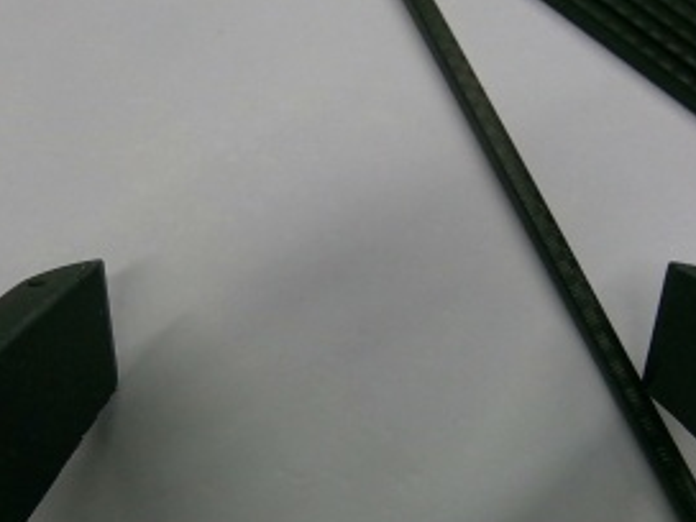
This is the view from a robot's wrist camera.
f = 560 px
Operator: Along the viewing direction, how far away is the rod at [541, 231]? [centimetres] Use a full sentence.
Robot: The z-distance from the camera to the rod at [541, 231] is 11 cm.
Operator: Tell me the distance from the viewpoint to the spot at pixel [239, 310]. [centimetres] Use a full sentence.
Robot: From the lens, the spot at pixel [239, 310] is about 11 cm away.
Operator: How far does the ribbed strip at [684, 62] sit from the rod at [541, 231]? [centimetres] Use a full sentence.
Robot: From the rod at [541, 231] to the ribbed strip at [684, 62] it is 6 cm.
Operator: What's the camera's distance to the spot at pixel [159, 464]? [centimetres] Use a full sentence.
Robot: From the viewpoint of this photo, the spot at pixel [159, 464] is 10 cm away.
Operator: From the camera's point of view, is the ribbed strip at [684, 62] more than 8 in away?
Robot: No
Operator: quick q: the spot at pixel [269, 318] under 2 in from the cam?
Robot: No
